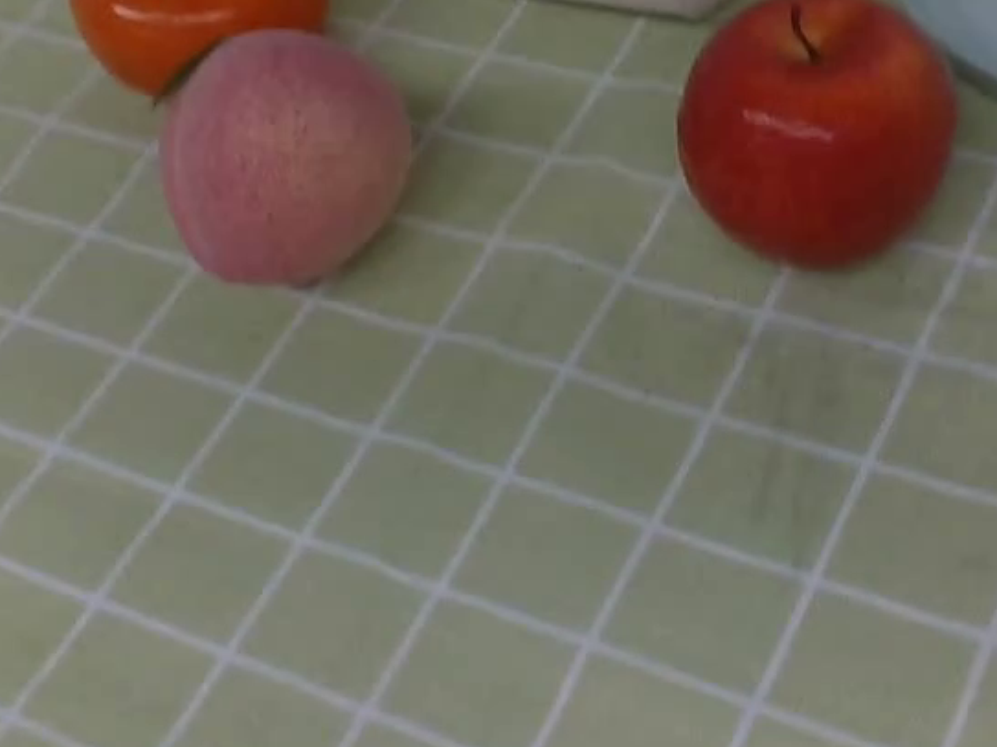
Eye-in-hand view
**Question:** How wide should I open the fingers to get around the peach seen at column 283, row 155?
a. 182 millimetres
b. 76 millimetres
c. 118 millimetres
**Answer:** b

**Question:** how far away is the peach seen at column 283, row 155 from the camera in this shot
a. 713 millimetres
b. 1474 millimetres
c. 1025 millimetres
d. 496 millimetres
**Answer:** d

